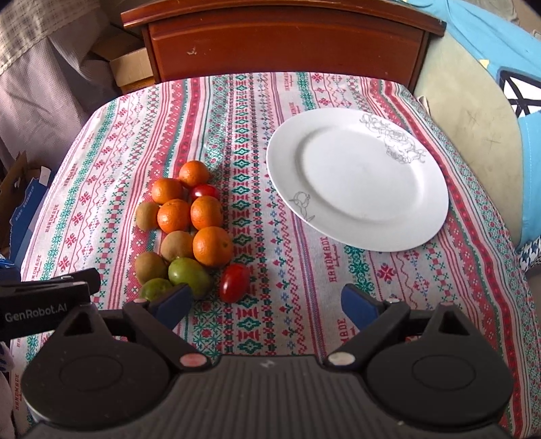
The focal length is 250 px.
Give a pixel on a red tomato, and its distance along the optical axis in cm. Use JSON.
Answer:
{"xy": [234, 282], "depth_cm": 17.8}

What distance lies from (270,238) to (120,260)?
5.51 inches

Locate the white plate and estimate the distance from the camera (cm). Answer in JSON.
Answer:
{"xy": [358, 179], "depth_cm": 24.4}

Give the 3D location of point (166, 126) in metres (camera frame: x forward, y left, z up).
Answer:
(0.302, 0.137, 0.138)

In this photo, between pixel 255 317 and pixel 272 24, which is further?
pixel 272 24

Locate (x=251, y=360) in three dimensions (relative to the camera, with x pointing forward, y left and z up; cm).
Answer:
(5.7, 0.4, -3.3)

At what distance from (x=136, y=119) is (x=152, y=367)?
0.373 m

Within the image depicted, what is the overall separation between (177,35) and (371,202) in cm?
34.8

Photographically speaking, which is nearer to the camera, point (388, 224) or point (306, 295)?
point (306, 295)

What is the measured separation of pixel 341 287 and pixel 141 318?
0.152 metres

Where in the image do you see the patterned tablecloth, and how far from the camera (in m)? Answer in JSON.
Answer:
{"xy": [243, 111], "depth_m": 0.303}

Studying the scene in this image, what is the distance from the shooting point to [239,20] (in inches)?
10.23

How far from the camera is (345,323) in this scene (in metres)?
0.172

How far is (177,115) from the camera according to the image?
1.024 feet

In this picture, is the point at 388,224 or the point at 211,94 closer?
the point at 388,224

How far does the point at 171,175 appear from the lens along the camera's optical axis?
254mm

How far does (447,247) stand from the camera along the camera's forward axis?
20.4cm

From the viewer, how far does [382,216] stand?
21.9 cm

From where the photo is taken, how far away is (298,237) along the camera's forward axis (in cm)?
21.2

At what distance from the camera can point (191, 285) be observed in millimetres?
173
